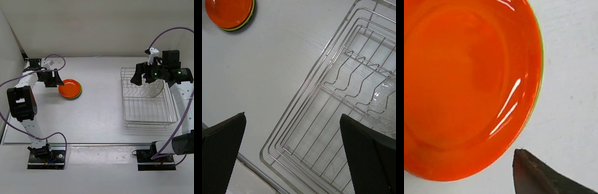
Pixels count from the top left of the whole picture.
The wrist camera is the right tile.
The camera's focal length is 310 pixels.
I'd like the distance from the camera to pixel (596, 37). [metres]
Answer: About 0.345m.
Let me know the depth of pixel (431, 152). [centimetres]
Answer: Somewhere near 22.0cm.
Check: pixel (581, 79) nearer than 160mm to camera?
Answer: no
